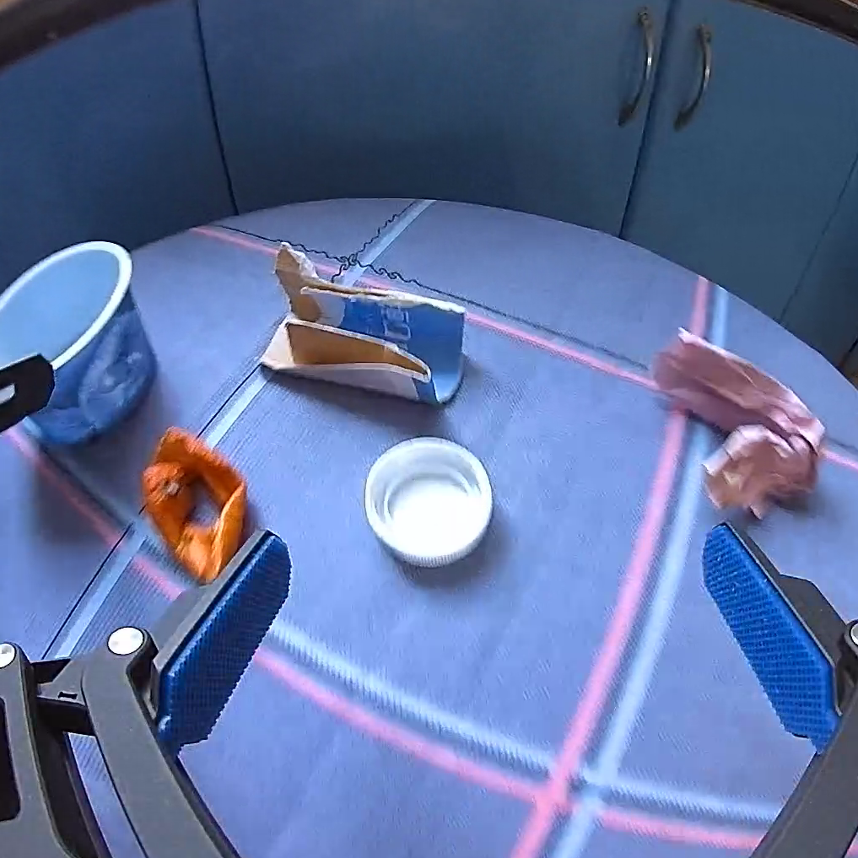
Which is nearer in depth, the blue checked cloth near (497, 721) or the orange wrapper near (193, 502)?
That's the blue checked cloth.

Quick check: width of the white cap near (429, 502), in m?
Around 0.04 m, I'd say.

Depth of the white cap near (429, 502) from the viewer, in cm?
The camera is 17 cm from the white cap near (429, 502).

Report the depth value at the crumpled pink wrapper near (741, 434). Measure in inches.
7 in or so.

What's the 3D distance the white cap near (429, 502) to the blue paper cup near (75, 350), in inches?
I'd say 5 in.

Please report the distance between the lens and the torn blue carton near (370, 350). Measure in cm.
Maybe 18 cm.

